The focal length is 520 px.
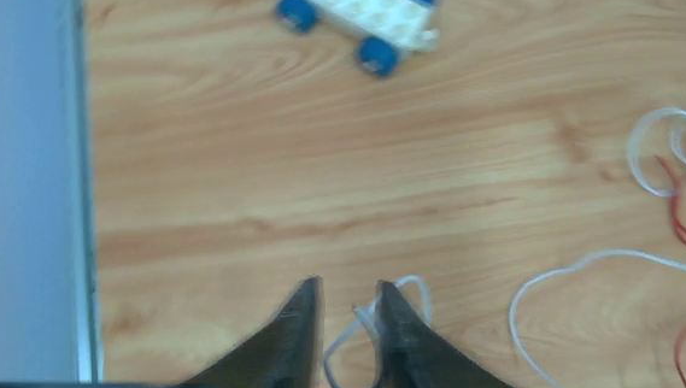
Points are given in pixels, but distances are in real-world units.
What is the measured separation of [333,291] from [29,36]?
28.5cm

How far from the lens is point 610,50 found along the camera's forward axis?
34.9 centimetres

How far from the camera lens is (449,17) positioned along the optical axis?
36.5 cm

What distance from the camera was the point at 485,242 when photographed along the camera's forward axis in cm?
32.8

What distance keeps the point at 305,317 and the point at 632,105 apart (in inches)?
12.35

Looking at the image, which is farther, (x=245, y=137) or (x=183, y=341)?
(x=245, y=137)

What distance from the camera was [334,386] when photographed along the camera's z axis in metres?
0.317

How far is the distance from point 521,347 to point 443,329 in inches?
1.92

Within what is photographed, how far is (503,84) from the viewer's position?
35.1 centimetres

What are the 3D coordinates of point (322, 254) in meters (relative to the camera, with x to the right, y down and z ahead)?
(-0.013, 0.040, 0.336)

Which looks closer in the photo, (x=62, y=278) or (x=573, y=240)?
(x=573, y=240)

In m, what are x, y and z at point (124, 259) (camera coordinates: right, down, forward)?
(-0.146, 0.044, 0.348)

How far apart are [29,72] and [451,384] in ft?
1.320

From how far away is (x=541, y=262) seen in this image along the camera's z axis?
1.058ft

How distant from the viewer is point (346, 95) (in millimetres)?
359

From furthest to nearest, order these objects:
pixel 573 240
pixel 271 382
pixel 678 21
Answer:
pixel 678 21
pixel 573 240
pixel 271 382

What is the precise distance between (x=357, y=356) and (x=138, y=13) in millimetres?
288

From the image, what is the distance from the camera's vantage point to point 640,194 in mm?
326

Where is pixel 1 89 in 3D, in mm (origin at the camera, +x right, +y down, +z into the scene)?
(-225, -68, 350)

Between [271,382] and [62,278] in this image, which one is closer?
[271,382]

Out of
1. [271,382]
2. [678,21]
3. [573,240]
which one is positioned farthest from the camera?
[678,21]

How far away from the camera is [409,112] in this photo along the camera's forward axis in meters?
0.352

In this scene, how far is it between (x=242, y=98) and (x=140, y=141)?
0.253 feet
